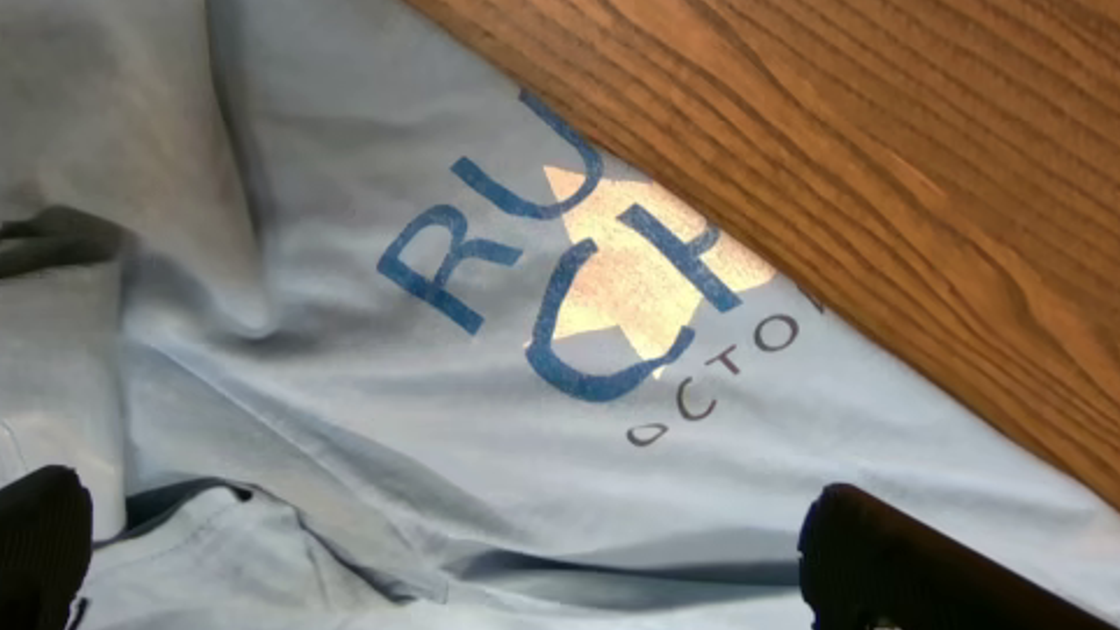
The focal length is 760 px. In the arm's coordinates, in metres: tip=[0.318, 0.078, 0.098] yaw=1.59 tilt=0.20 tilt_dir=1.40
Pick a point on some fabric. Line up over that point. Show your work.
Fabric: at (156, 228)
Where the gripper would land: (366, 175)
Gap right in the picture: about -0.052 m
Gap up in the picture: about -0.009 m
Picture right, in the arm's axes = (cos(yaw), sin(yaw)) = (cos(1.59), sin(1.59)) = (-0.019, 1.000)
Picture up, in the arm's axes = (-sin(yaw), cos(yaw)) = (-1.000, -0.019)
Move = gap right * picture right + gap up * picture up = -0.052 * (-0.019, 1.000) + (-0.009) * (-1.000, -0.019) = (0.010, -0.052) m
Target = tip + move = (0.318, 0.078) + (0.010, -0.052) = (0.328, 0.026) m
Length of the move = sqrt(0.010^2 + (-0.052)^2) = 0.053 m
Lined up before the move (within 0.02 m)? 0.053 >= 0.02, so no
